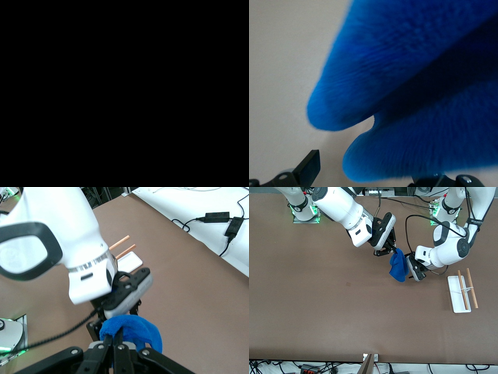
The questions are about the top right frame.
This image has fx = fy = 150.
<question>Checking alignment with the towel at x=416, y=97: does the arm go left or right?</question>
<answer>Right</answer>
